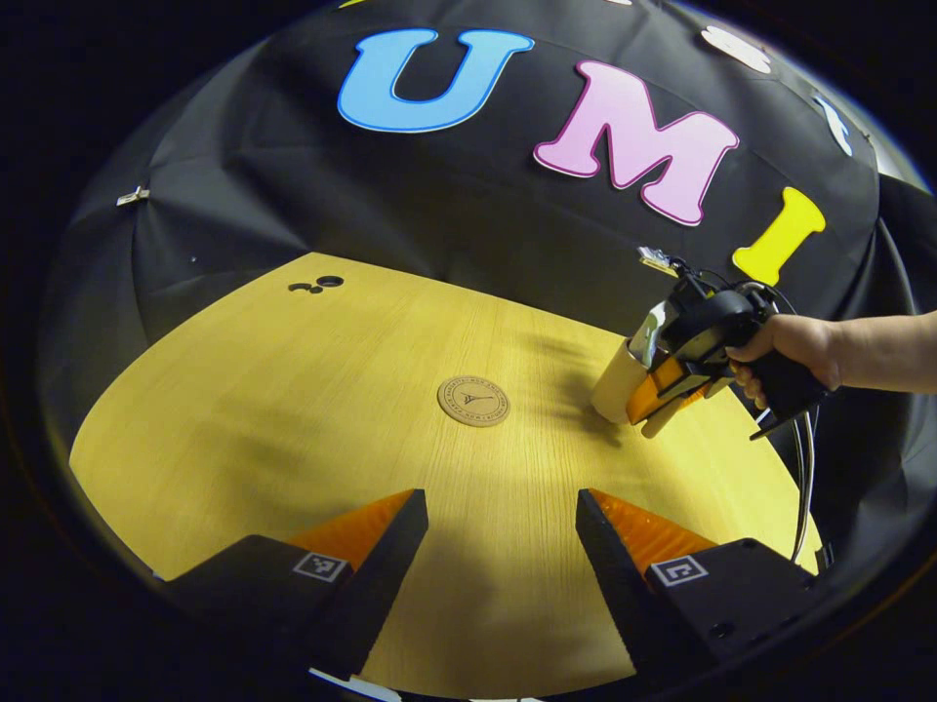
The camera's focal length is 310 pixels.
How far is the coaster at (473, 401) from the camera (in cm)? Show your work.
Actual size ≈ 9.0 cm
Opposite edges: (441, 385), (506, 417)
Size in pixels = √((506 - 441)² + (417 - 385)²) = 72 px
Distance = focal length × actual size / size in pixels = 310 × 9.0 / 72 = 38.8 cm
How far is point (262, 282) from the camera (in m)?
0.43
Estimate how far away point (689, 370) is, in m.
0.25
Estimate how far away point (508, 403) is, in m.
0.38
